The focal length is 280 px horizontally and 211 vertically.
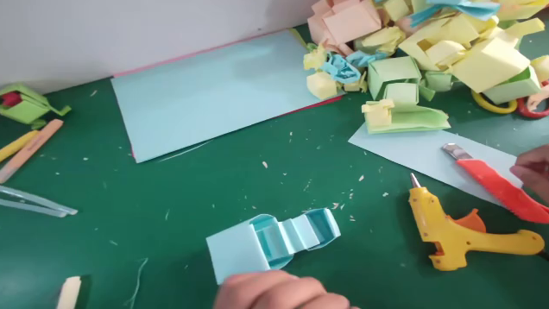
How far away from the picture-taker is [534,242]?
0.23 m

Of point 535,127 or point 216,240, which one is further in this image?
point 535,127

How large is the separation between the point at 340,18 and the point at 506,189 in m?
0.34

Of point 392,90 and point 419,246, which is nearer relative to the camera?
point 419,246

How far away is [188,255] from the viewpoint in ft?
1.06

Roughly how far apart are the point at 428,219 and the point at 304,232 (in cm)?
13.0

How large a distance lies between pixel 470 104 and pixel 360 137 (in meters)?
0.17

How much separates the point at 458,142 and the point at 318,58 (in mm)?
244

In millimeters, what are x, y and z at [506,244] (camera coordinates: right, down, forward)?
(225, 117, 240)

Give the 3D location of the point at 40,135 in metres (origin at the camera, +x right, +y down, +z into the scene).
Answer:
(-0.314, -0.039, 0.446)

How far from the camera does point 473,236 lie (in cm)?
25.0

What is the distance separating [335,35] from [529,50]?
315mm

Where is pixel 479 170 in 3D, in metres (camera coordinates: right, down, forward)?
(0.236, 0.025, 0.283)

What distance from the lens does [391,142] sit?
33.4cm

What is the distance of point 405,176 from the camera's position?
1.013 ft

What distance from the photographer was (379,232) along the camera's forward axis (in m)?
0.29

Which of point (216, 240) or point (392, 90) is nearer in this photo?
point (216, 240)

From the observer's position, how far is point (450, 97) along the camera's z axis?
35.0 centimetres

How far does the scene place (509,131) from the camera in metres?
0.31

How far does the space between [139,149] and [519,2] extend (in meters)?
0.55

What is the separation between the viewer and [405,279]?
26.6cm
